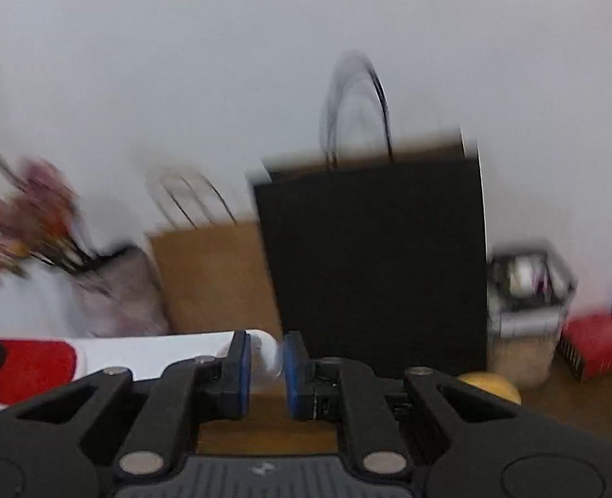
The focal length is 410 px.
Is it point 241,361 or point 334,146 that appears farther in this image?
point 334,146

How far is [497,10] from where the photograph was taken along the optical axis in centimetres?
39.9

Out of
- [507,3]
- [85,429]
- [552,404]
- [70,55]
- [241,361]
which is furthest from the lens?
[70,55]

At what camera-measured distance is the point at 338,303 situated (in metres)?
0.481

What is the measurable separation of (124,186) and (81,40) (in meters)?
0.247

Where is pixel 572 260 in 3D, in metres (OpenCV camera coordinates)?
(0.386, 0.017, 0.508)

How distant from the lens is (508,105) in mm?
447

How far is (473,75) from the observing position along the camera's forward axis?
44.2 cm

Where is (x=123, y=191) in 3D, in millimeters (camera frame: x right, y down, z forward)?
(-285, -90, 602)

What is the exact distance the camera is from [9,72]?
55.0cm

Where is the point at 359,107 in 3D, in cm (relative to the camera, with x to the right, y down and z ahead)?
(6.8, -17.4, 48.7)

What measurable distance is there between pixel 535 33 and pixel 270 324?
51.4cm

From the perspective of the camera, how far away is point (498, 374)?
0.478 m

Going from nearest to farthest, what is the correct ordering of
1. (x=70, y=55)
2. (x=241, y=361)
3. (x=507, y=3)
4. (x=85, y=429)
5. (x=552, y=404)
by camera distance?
1. (x=85, y=429)
2. (x=241, y=361)
3. (x=507, y=3)
4. (x=552, y=404)
5. (x=70, y=55)

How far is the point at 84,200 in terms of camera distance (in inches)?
24.61

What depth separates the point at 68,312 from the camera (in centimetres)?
75.2

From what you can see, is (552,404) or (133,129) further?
(133,129)

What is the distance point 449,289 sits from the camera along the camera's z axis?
44.0cm

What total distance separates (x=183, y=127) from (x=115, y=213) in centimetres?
19.7

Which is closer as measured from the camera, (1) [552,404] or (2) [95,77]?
(1) [552,404]

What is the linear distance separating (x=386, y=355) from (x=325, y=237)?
0.168m

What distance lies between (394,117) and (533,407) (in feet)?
1.348

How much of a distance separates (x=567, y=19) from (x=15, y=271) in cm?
84.4
